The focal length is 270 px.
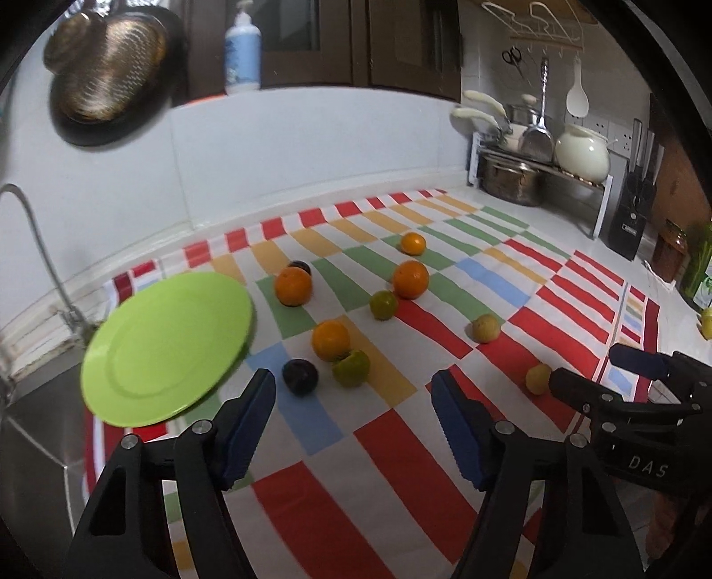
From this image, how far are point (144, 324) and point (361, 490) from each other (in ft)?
0.971

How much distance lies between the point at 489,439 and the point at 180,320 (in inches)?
12.17

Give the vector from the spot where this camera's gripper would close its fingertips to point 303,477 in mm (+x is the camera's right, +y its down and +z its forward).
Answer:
(-32, 79, 19)

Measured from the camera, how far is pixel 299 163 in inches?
17.03

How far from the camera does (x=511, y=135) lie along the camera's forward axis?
53.1 cm

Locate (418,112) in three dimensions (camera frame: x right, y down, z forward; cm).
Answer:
(15.1, -43.5, 50.3)

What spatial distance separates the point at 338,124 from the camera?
1.406 ft

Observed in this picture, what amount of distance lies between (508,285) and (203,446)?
35.4 cm

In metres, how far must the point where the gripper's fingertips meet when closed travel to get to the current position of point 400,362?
0.104

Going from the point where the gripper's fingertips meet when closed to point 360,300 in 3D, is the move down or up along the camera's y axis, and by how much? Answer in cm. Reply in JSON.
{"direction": "up", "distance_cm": 3.7}

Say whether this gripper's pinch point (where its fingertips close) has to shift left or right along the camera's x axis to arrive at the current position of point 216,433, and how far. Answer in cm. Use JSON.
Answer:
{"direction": "left", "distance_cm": 4.2}

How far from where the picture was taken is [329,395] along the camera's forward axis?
0.663 feet

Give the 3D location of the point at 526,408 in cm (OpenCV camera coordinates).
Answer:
(14.1, 8.6, 17.8)

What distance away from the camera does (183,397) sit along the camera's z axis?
0.582 feet

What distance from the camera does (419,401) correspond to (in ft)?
0.639

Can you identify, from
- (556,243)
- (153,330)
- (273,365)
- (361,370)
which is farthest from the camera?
(556,243)

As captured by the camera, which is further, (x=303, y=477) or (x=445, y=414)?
(x=303, y=477)

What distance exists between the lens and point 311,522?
4.93 inches

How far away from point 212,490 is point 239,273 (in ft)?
1.088

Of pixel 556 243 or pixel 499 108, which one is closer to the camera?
pixel 556 243

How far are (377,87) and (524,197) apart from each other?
46.2 centimetres

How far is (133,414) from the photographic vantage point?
0.157 metres

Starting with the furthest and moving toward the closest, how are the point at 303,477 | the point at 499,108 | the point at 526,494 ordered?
the point at 499,108 → the point at 303,477 → the point at 526,494

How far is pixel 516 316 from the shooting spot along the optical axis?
26.6 cm

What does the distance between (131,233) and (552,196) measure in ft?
3.518

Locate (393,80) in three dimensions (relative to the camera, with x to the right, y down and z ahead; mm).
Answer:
(95, -524, 485)

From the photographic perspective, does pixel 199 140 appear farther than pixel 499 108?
No
